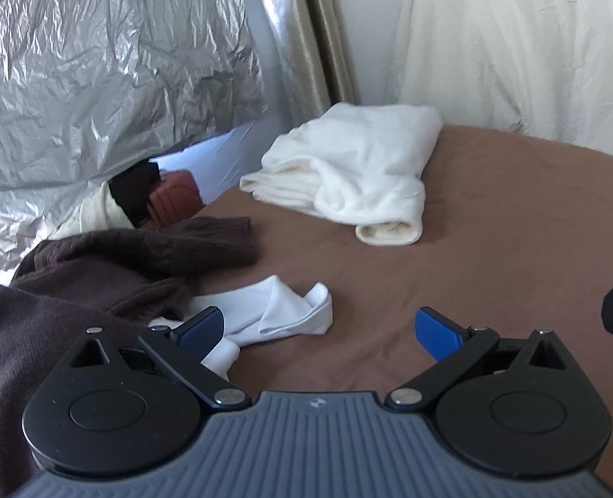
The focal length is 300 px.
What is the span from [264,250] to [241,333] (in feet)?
0.443

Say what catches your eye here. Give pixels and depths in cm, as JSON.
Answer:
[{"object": "small white cloth", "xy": [272, 309], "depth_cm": 28.5}, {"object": "folded cream garment", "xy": [353, 180], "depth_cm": 39.2}, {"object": "reddish-brown case", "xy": [173, 196], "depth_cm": 55.7}, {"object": "dark brown knit sweater", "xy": [91, 272], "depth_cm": 28.2}, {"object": "brown bed cover", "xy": [494, 240], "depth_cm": 31.3}]

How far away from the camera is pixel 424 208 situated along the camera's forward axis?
393 mm

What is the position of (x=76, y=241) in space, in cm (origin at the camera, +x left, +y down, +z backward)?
(28.4, -0.8, -29.7)

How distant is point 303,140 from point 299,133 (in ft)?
0.085

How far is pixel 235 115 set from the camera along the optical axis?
0.933 metres

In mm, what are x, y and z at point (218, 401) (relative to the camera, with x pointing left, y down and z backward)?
(20, 35, -62)

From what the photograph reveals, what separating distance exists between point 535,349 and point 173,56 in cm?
90.4

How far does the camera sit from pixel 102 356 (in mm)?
78

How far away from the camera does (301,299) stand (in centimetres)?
29.8

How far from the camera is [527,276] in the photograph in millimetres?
263

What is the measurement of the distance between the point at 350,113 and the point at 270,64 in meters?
0.619

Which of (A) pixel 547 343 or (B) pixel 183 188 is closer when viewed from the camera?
(A) pixel 547 343

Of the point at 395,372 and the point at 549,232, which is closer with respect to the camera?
the point at 395,372

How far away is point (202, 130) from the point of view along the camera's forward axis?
79.0 centimetres

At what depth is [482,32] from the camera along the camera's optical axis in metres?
0.552

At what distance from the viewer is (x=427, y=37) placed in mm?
674

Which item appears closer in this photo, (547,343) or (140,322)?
(547,343)
